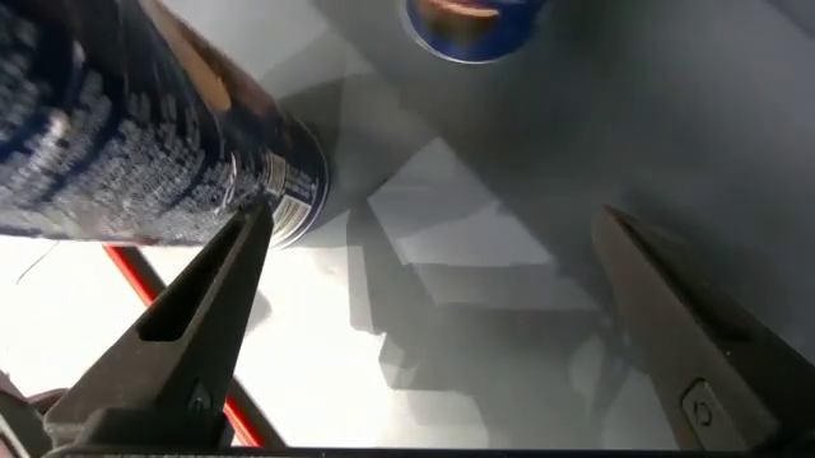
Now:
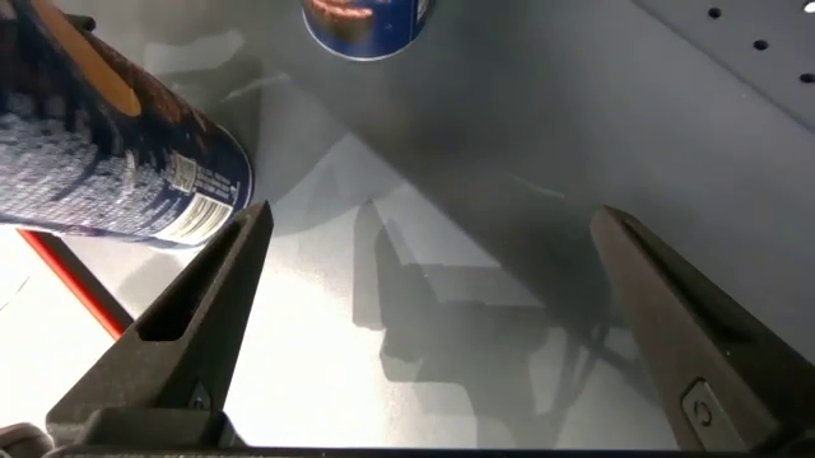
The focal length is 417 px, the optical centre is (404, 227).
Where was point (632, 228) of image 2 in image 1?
on the gripper
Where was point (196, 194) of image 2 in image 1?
[284, 195]
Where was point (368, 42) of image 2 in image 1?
[471, 40]
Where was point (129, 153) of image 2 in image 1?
[233, 157]
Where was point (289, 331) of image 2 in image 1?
[356, 346]
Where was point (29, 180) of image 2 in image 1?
[137, 196]
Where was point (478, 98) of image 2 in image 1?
[583, 112]
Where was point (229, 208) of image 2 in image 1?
[309, 207]
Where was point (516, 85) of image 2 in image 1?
[628, 102]
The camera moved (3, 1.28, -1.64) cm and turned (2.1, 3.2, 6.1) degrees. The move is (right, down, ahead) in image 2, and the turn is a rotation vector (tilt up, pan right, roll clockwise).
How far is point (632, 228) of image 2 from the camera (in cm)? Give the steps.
Match in image 1: it moves with the camera, so can't triangulate
Depth by eye ≈ 10.4 cm
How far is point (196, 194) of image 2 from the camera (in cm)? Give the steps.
Match in image 1: (284, 195)
Lens distortion: small
Corrected for the turn = (284, 195) rotated by (-2.1, -3.2, -6.1) degrees = (257, 224)
Disparity in x = 257 - 196 = 61 px
Pixels from centre = 257 - 404 = -147 px
Depth = (focal length × move right - pixels from centre × move ahead) / disparity = (417 × 3 - (-147) × (-1.64)) / 61 = (1251 - 241.08) / 61 = 1009.92 / 61 = 16.6 cm
